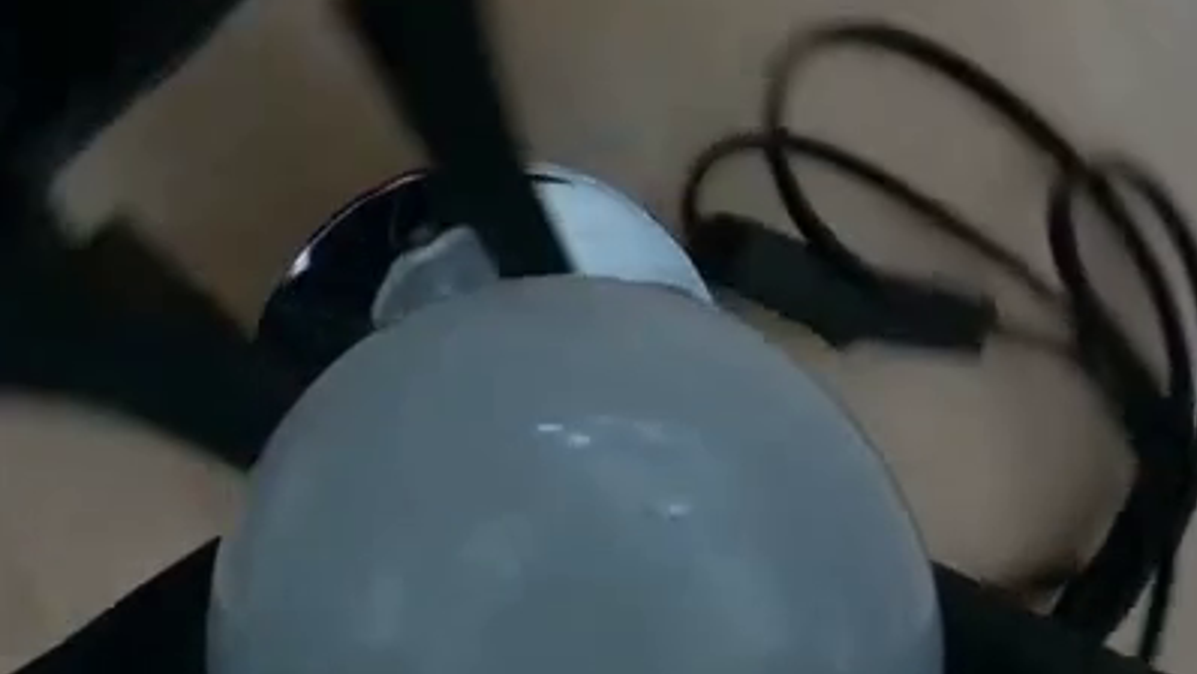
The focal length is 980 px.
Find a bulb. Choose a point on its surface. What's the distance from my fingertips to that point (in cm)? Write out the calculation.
Where the fingertips would meet: pixel (551, 553), depth ≈ 10.9 cm
Bulb: pixel (575, 609), depth ≈ 7.1 cm
Ahead = object depth - fingertip depth = 7.1 - 10.9 = -3.8 cm
Right of the fingertips ≈ -0.2 cm
Down from the fingertips ≈ -0.2 cm
Straight-line distance = sqrt(ahead^2 + right^2 + down^2) = sqrt((-3.8)^2 + (-0.2)^2 + (-0.2)^2) = 3.8 cm
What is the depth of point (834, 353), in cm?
22.5
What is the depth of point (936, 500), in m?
0.23
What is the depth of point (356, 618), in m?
0.07
